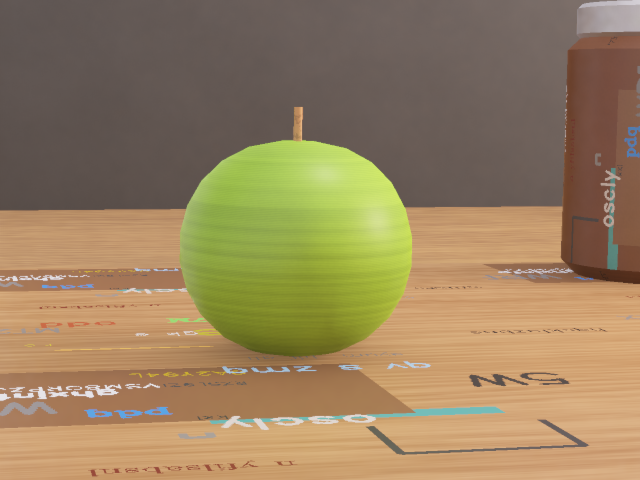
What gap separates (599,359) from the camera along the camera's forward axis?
440mm

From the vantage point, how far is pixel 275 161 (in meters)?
0.416

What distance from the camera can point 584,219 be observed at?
624 millimetres

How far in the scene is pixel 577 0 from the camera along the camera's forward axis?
3.421 feet

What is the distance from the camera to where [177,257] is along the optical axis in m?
0.703

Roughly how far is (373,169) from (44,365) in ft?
0.362

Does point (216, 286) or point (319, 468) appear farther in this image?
point (216, 286)

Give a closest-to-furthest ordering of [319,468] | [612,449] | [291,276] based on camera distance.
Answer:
[319,468], [612,449], [291,276]

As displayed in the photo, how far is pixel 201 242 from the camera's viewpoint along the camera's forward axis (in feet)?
1.364

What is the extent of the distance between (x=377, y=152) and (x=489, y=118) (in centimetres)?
8.7

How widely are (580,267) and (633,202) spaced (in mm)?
41

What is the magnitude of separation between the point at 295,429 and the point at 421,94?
2.274 ft

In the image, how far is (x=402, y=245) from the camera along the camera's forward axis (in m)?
0.423

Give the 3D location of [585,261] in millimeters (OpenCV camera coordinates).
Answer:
(114, 9, 625)

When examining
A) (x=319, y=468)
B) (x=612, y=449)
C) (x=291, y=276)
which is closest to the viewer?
(x=319, y=468)

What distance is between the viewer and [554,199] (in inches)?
41.49

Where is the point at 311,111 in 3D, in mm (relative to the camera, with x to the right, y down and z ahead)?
(-6, -88, 996)

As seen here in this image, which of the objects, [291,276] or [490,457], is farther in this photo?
[291,276]

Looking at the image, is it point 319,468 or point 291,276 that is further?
point 291,276

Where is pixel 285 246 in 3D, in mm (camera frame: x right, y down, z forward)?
(-10, 2, 403)

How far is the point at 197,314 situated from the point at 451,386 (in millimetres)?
142

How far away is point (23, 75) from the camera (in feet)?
3.081

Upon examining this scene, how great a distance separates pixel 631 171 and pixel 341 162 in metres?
0.224
